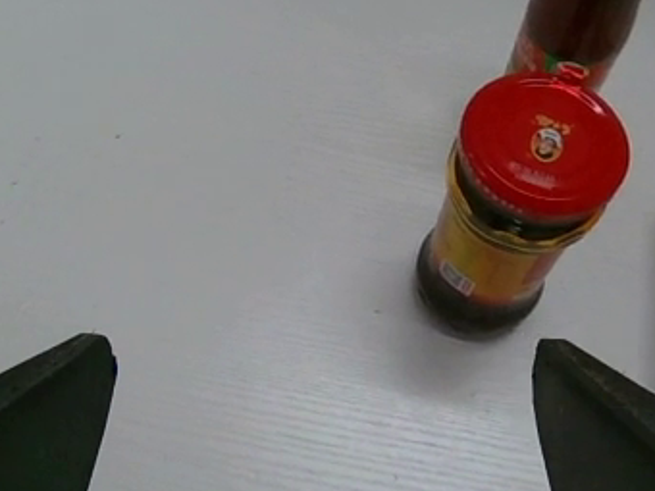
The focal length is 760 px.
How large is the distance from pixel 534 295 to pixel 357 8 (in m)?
0.238

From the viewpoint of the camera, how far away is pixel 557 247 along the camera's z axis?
29.8 cm

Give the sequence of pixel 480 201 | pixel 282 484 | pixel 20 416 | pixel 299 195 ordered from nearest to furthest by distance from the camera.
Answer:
1. pixel 20 416
2. pixel 480 201
3. pixel 282 484
4. pixel 299 195

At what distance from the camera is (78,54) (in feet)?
1.547

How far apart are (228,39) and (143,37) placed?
0.053 m

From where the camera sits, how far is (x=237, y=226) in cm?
41.8

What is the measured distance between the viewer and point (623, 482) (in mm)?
97

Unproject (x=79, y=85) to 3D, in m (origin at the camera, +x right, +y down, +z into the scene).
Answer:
(-0.149, -0.096, 0.460)

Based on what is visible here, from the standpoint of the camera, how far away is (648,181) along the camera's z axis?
441 mm

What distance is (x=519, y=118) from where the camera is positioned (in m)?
0.290

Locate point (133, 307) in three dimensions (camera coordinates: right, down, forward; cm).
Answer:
(-10.0, 3.2, 39.3)

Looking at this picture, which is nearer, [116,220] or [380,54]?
[116,220]

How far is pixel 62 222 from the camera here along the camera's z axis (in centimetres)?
41.6

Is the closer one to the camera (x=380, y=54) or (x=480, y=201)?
(x=480, y=201)

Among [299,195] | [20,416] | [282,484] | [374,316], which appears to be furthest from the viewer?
[299,195]

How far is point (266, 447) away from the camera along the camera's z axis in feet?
1.185

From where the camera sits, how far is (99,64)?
18.46 inches

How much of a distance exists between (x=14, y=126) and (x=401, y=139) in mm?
226

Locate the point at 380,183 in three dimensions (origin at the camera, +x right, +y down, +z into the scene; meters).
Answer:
(0.030, -0.035, 0.434)

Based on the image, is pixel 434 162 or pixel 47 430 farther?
pixel 434 162

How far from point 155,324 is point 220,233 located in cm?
6.1

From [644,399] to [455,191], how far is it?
205 mm

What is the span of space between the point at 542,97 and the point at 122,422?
0.243 m
